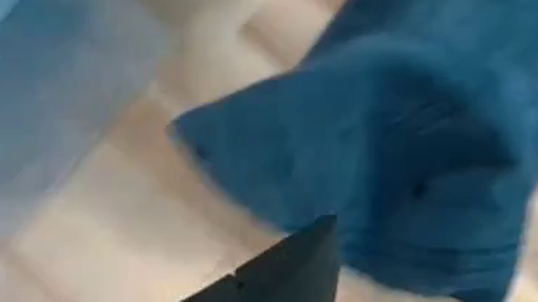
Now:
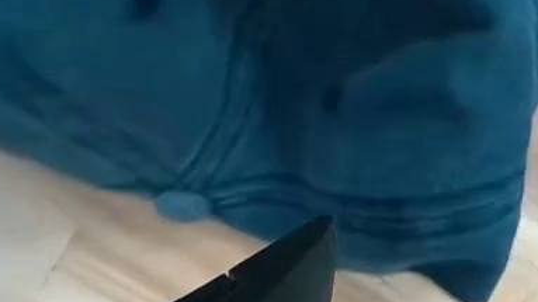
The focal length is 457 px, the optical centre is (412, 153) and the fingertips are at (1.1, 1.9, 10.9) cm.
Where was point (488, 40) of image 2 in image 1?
[513, 172]
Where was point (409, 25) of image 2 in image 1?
[472, 159]
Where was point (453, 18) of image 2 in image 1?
[496, 158]
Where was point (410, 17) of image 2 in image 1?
[473, 155]
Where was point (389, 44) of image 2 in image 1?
[459, 166]
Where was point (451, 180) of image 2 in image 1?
[483, 241]
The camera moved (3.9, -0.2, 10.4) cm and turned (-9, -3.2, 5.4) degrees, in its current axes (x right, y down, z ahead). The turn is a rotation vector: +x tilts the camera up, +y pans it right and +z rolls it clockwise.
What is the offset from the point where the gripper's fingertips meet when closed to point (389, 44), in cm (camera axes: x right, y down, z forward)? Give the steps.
In image 1: (459, 166)
Lens distortion: small
With the camera's turn undone = (459, 166) rotated by (9, 3.2, -5.4) degrees = (483, 88)
Disparity in x = 483 - 389 = 94 px
Pixels from centre = 483 - 412 = 71 px
Depth = (focal length * move right - pixels from centre * move ahead) / disparity = (457 * 3.9 - 71 * 10.4) / 94 = (1782.3 - 738.4) / 94 = 1043.9 / 94 = 11.1 cm
Right of the camera = (x - centre x) * depth / focal length = (389 - 412) * 11.1 / 457 = -0.6 cm
Down from the camera = (y - centre y) * depth / focal length = (44 - 153) * 11.1 / 457 = -2.6 cm
Offset = (right, down, depth) - fingertips = (-0.6, -2.6, 11.1) - (1.1, 1.9, 10.9) = (-1.7, -4.5, 0.2) cm
Between the fingers? no
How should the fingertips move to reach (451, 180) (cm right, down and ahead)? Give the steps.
In image 1: (483, 241)
Lens distortion: small
With the camera's turn undone = (483, 241) rotated by (9, 3.2, -5.4) degrees = (513, 161)
Disparity in x = 513 - 451 = 62 px
Pixels from centre = 513 - 412 = 101 px
Depth = (focal length * move right - pixels from centre * move ahead) / disparity = (457 * 3.9 - 101 * 10.4) / 62 = (1782.3 - 1050.4) / 62 = 731.9 / 62 = 11.8 cm
Right of the camera = (x - centre x) * depth / focal length = (451 - 412) * 11.8 / 457 = 1.0 cm
Down from the camera = (y - centre y) * depth / focal length = (180 - 153) * 11.8 / 457 = 0.7 cm
Offset = (right, down, depth) - fingertips = (1.0, 0.7, 11.8) - (1.1, 1.9, 10.9) = (-0.1, -1.2, 0.9) cm
Between the fingers? maybe
